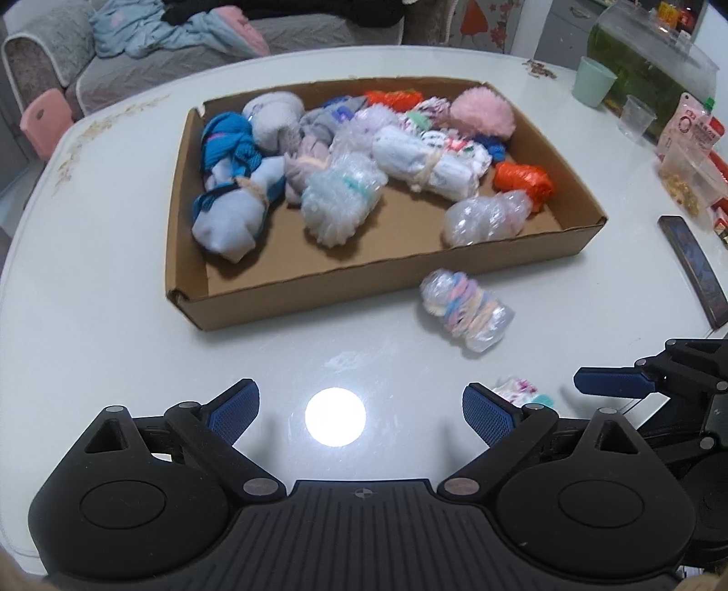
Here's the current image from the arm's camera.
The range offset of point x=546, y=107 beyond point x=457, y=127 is four inches.
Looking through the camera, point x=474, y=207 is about eight inches away.
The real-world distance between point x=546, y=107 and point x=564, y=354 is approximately fifteen inches.
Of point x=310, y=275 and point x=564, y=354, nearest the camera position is point x=310, y=275.
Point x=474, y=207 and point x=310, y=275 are five inches apart.
